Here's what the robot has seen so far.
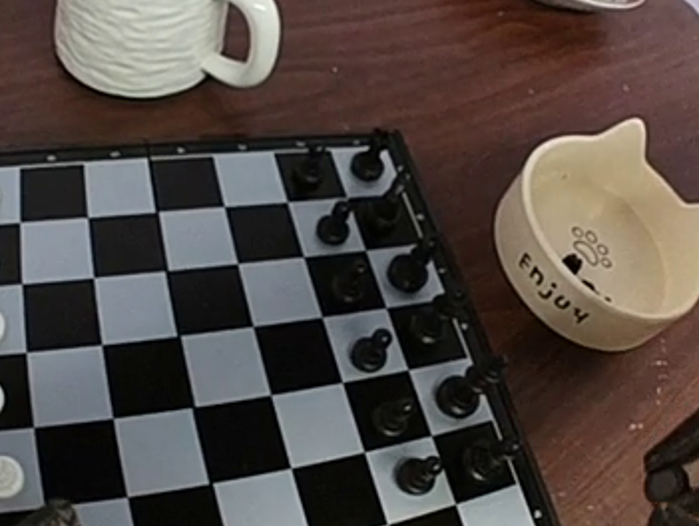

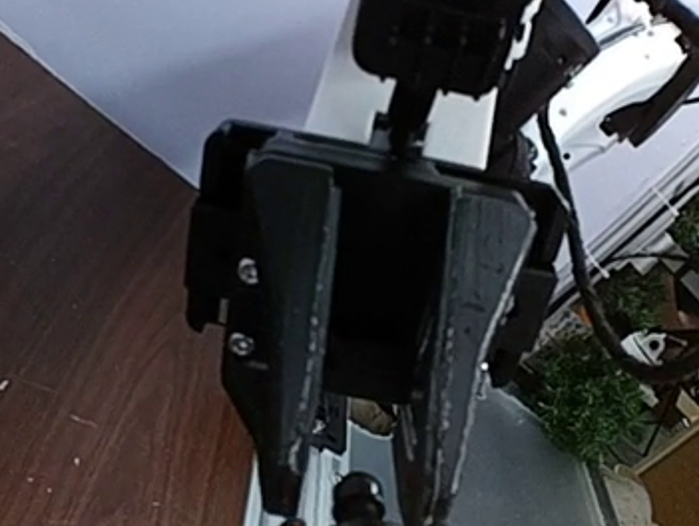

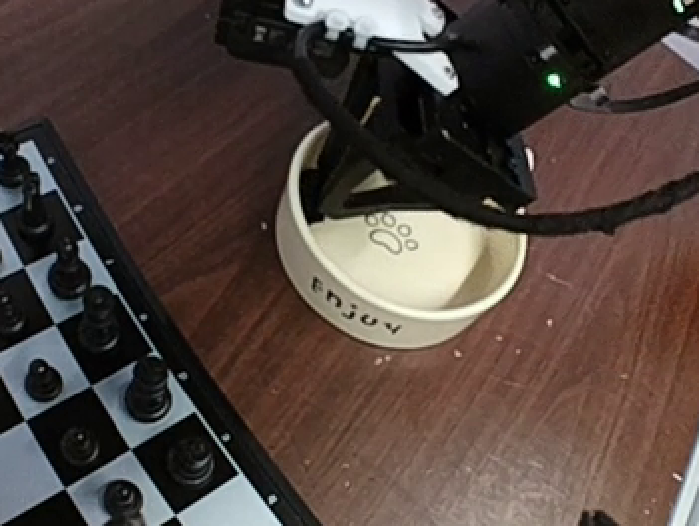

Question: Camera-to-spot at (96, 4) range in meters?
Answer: Approx. 0.387 metres.

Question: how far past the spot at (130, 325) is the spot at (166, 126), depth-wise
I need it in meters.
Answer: Approx. 0.079 metres.

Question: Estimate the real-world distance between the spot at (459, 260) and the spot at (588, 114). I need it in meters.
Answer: Approx. 0.207 metres.

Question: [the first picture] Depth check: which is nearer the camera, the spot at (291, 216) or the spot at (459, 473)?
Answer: The spot at (459, 473).

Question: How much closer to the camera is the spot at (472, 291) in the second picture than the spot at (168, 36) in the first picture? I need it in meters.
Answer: 0.178 metres.

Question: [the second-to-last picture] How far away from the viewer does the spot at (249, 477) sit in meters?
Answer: Approx. 0.471 metres.

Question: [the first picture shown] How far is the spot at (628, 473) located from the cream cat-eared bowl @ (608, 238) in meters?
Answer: Approx. 0.143 metres.

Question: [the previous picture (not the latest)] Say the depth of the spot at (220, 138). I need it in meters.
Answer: Approx. 0.177 metres.

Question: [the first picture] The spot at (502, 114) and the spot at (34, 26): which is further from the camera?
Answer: The spot at (502, 114).

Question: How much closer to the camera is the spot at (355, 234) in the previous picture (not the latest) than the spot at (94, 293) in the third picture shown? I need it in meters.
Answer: 0.098 metres.

